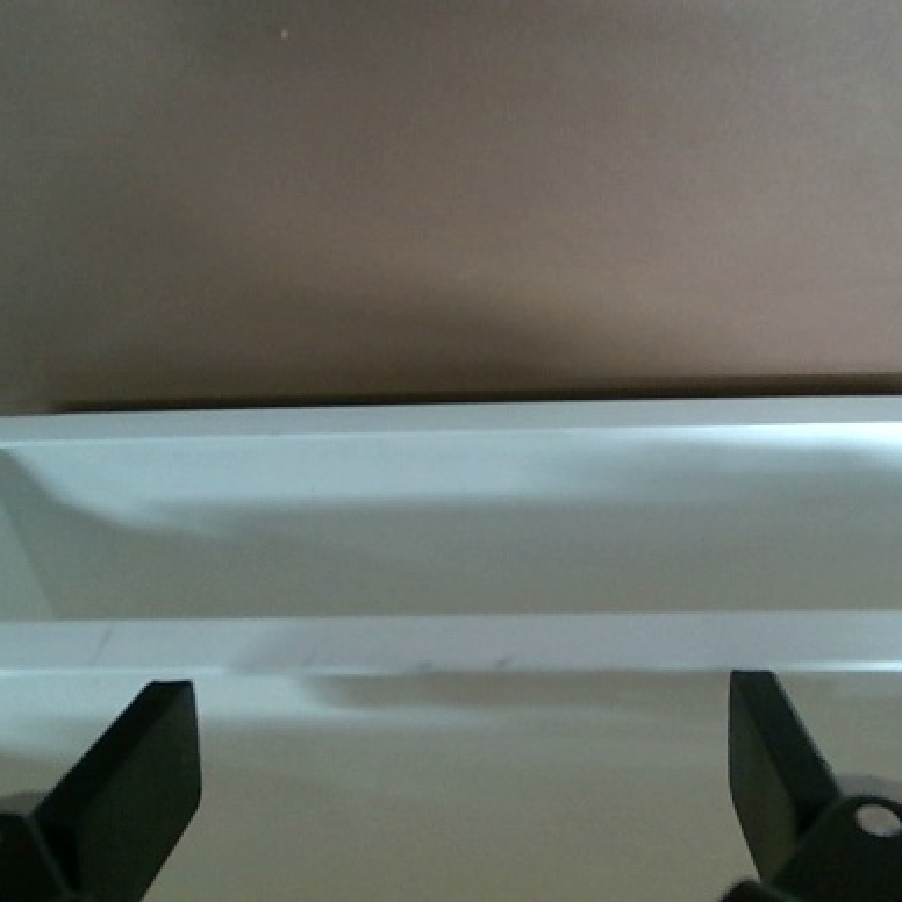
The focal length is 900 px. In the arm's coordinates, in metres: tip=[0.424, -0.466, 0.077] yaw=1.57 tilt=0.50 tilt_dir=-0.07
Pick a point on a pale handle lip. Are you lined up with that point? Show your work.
Pale handle lip: pixel (473, 642)
Where the gripper would land: (469, 694)
Gap right in the picture ≈ 0.002 m
Gap up in the picture ≈ 0.012 m
Picture right, in the arm's axes = (cos(yaw), sin(yaw)) = (cos(1.57), sin(1.57)) = (0.001, 1.000)
Picture up, in the arm's axes = (-sin(yaw), cos(yaw)) = (-1.000, 0.001)
Move = gap right × picture right + gap up × picture up = 0.002 × (0.001, 1.000) + 0.012 × (-1.000, 0.001) = (-0.012, 0.002) m
Target = tip + move = (0.424, -0.466) + (-0.012, 0.002) = (0.412, -0.464) m
Length of the move = √((-0.012)² + 0.002²) = 0.012 m
Lined up (within 0.02 m)? 0.012 < 0.02, so yes
